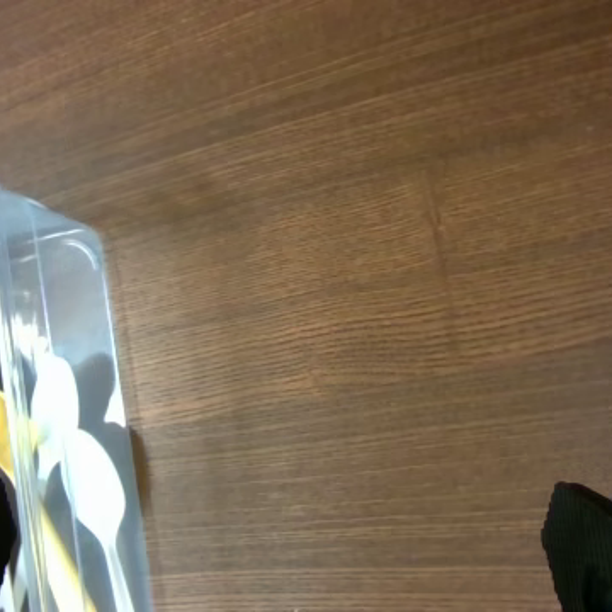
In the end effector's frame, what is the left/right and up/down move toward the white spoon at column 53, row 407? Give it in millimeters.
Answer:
135 mm to the left; 122 mm down
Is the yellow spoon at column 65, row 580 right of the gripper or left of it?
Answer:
left
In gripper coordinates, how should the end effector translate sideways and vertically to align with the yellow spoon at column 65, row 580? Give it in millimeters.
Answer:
123 mm to the left; 204 mm down
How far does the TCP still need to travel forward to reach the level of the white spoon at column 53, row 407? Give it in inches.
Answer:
7.9 in
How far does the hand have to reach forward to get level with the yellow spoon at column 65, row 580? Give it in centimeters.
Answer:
14.7 cm
